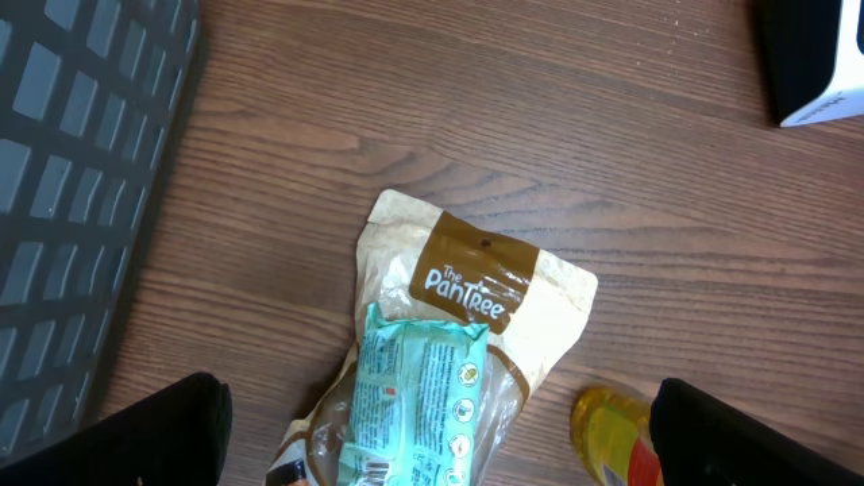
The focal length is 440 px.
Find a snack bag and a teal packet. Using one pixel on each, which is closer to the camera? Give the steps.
Snack bag: at (451, 272), depth ≈ 26.9 cm
Teal packet: at (415, 409), depth ≈ 24.1 cm
Depths: 24.1 < 26.9
Closer: teal packet
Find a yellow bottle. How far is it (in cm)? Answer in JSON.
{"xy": [610, 434], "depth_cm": 25.5}
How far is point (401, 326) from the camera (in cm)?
25.1
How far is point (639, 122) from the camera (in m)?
0.321
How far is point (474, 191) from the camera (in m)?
0.310
